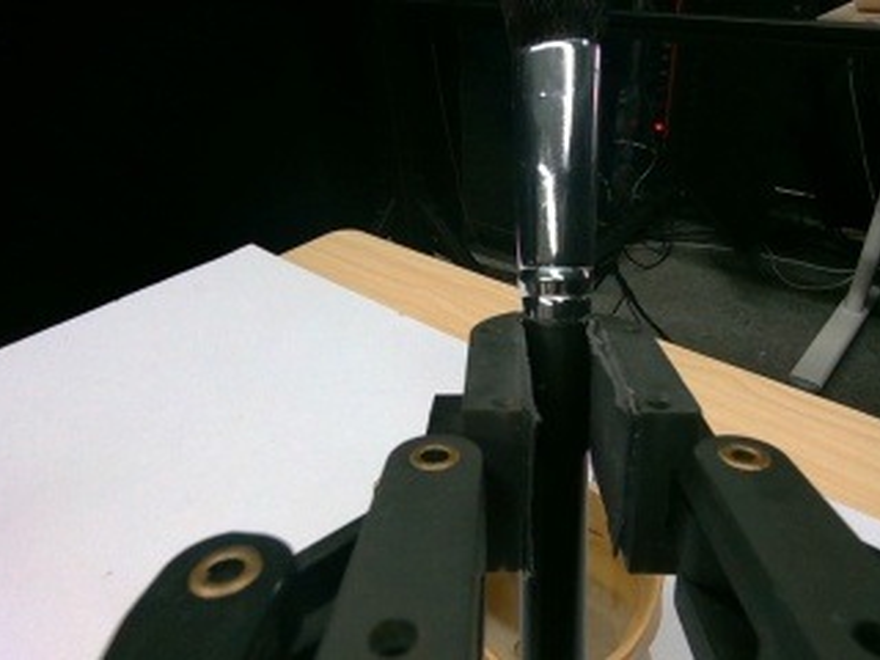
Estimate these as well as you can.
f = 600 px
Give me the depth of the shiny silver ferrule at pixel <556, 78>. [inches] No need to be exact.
3
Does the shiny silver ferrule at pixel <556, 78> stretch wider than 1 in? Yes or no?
no
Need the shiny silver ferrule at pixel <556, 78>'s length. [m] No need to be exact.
0.04
